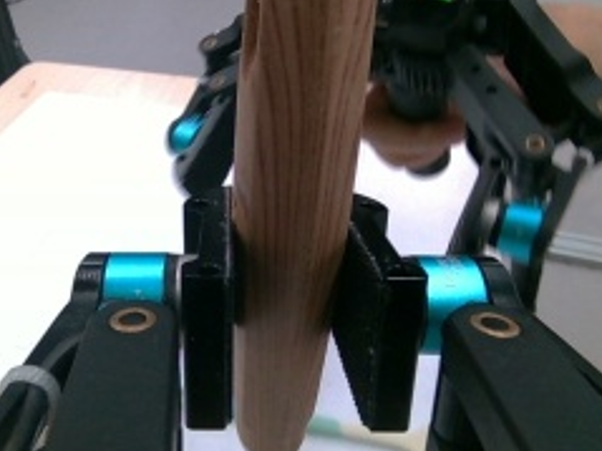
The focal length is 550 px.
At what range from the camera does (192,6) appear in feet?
7.562

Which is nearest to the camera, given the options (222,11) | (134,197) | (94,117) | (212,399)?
(212,399)

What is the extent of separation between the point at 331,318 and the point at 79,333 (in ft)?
0.153

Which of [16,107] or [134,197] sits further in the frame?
[16,107]

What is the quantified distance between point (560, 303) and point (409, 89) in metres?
1.196

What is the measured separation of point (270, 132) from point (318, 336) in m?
0.041

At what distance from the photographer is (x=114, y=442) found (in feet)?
0.158

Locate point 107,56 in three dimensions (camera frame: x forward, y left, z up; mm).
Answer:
(1956, 727, 633)

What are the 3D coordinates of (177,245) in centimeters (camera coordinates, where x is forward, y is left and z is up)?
(44.8, 10.3, -1.7)

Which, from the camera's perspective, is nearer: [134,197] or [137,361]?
[137,361]

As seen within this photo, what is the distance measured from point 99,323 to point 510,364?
0.159 feet

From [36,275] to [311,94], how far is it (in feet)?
1.321

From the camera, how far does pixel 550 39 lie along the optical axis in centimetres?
17.4

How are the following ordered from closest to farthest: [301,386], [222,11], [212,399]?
[212,399] → [301,386] → [222,11]

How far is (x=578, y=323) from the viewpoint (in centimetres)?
122.9

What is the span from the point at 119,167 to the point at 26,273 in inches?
5.81

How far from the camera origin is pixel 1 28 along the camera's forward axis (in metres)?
1.246

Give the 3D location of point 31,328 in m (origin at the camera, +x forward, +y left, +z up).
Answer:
(0.379, 0.197, -0.076)

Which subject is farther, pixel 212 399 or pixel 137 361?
pixel 212 399

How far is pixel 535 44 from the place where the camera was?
0.176 meters

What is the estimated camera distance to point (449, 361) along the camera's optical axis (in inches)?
2.92

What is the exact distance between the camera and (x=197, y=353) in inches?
3.11

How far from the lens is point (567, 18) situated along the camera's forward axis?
230mm
